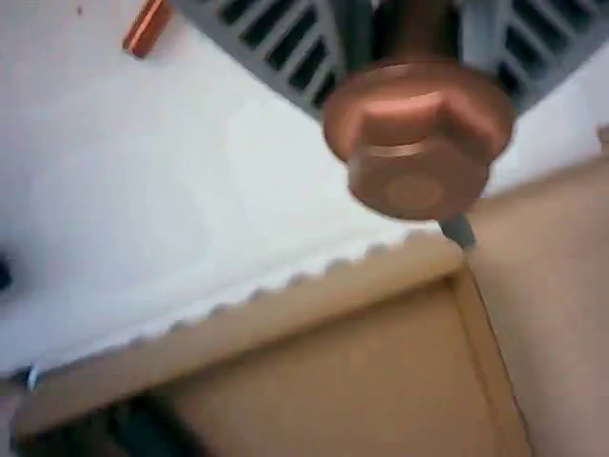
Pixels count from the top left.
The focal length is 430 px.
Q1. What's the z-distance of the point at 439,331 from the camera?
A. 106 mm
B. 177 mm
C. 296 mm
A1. C

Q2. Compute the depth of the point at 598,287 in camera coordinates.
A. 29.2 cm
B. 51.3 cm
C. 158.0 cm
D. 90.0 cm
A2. A

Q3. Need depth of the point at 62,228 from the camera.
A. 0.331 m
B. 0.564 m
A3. A

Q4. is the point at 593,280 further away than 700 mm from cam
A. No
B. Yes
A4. A

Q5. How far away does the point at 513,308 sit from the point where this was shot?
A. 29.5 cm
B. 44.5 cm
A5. A

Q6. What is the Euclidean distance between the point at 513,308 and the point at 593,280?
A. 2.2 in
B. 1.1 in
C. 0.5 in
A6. A

